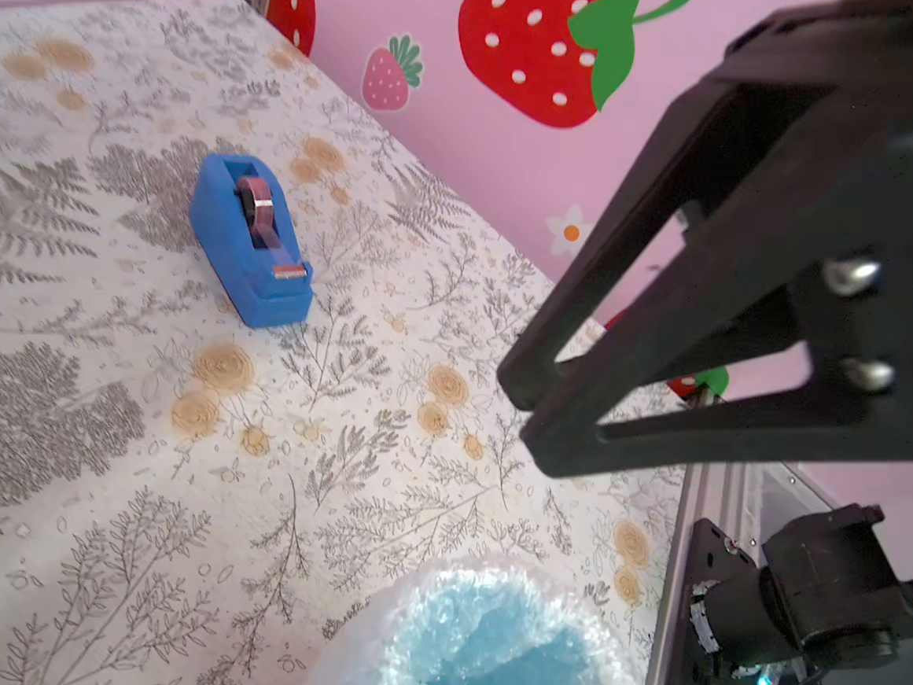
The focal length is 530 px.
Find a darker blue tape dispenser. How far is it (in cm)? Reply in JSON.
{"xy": [242, 220], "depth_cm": 35.0}
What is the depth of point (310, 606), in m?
0.294
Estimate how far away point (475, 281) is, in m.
0.518
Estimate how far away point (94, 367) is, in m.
0.305
